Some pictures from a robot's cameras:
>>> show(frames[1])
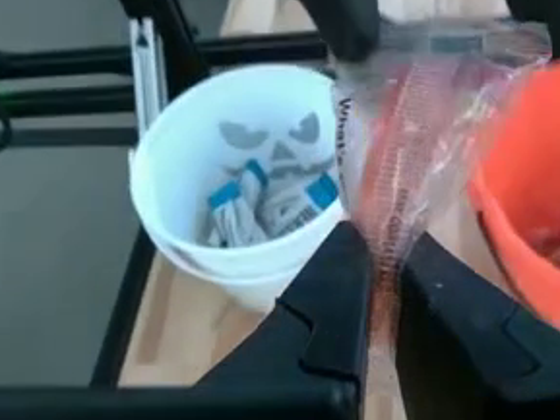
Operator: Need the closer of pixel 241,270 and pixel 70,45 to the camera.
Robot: pixel 241,270
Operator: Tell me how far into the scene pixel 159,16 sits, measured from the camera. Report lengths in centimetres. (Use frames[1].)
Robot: 49.5
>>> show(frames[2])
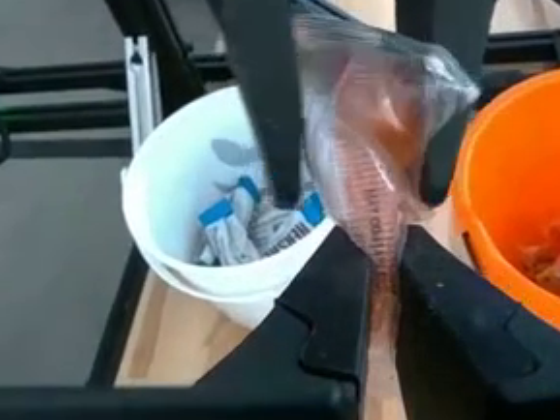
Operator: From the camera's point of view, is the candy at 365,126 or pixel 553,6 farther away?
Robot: pixel 553,6
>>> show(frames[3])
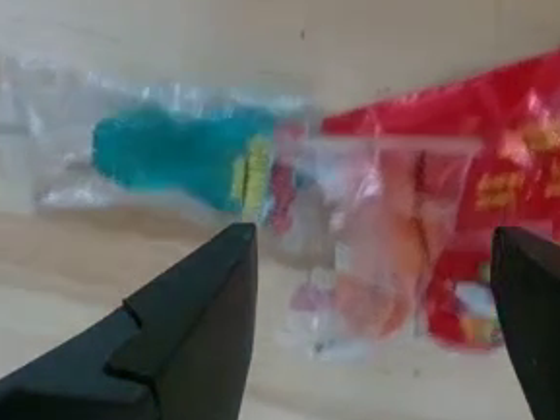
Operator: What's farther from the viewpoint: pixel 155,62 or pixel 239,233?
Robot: pixel 155,62
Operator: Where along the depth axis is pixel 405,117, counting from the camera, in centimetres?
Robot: 12.1
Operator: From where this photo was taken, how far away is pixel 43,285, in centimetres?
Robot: 17.5
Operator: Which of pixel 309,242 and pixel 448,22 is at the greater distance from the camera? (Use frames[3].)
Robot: pixel 309,242
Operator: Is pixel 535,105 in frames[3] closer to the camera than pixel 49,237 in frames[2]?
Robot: Yes
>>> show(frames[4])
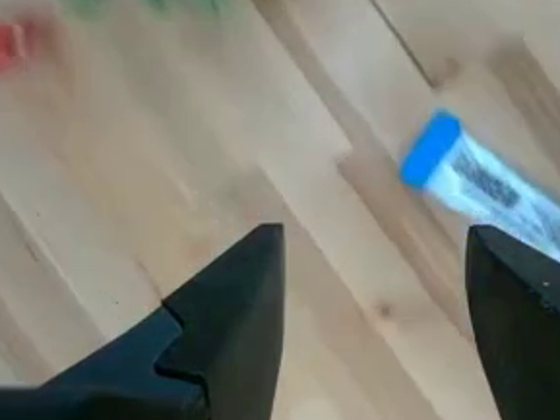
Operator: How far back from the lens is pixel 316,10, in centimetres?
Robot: 27.3
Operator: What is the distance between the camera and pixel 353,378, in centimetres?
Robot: 32.0
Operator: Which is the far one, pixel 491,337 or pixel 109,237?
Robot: pixel 109,237
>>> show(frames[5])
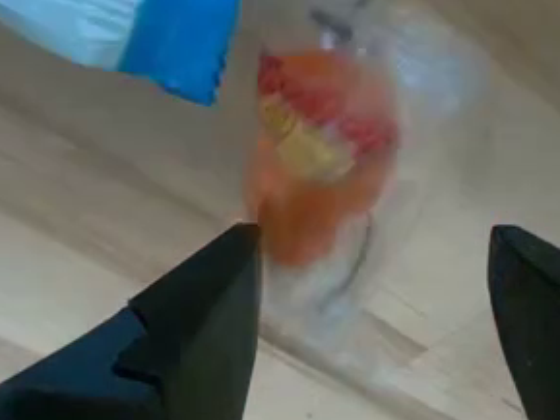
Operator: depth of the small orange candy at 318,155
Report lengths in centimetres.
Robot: 10.8
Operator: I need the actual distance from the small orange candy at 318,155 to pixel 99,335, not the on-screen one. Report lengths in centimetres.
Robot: 5.1
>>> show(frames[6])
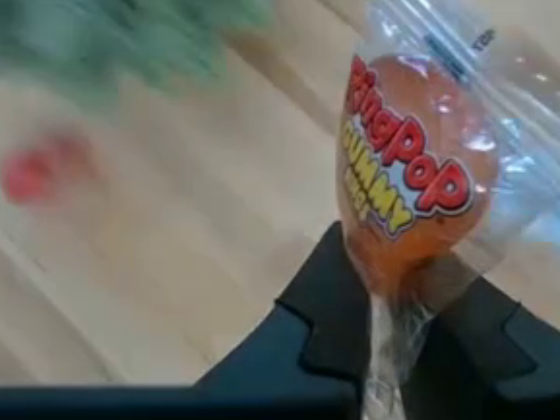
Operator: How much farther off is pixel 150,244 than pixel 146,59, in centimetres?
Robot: 12.6
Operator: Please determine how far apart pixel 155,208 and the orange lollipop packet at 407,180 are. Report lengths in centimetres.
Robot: 26.1
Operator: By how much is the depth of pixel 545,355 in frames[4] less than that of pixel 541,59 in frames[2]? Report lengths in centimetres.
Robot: 45.7
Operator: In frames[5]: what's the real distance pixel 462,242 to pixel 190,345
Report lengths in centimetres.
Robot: 6.8
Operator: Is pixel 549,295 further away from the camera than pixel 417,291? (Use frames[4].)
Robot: No
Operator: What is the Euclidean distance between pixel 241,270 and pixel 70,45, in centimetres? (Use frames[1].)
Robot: 188.2
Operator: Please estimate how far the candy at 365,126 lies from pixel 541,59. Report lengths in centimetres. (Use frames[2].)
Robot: 50.5
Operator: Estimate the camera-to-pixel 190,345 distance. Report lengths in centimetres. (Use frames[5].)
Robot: 6.7
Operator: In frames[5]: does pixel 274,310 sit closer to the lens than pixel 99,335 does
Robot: No
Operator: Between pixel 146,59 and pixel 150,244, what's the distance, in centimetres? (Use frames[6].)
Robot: 14.4
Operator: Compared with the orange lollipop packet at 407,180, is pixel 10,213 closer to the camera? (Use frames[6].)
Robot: No
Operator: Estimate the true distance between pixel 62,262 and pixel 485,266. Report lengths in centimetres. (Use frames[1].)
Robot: 136.8
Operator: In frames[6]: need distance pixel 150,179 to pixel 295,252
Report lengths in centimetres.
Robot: 8.3
